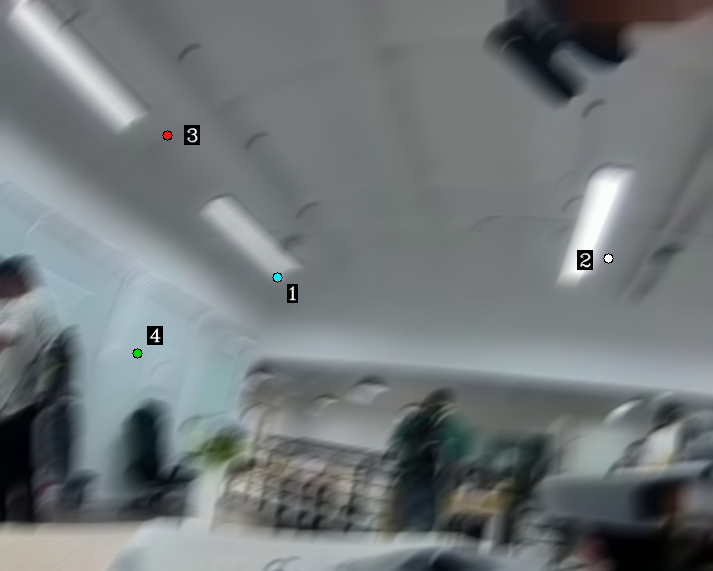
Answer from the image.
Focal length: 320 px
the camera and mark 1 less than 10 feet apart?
No.
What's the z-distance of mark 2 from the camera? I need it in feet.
10.2 feet.
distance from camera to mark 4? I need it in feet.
10.4 feet.
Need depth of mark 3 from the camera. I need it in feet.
10.6 feet.
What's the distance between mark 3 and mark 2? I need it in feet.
15.6 feet.
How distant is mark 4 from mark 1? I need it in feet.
7.6 feet.
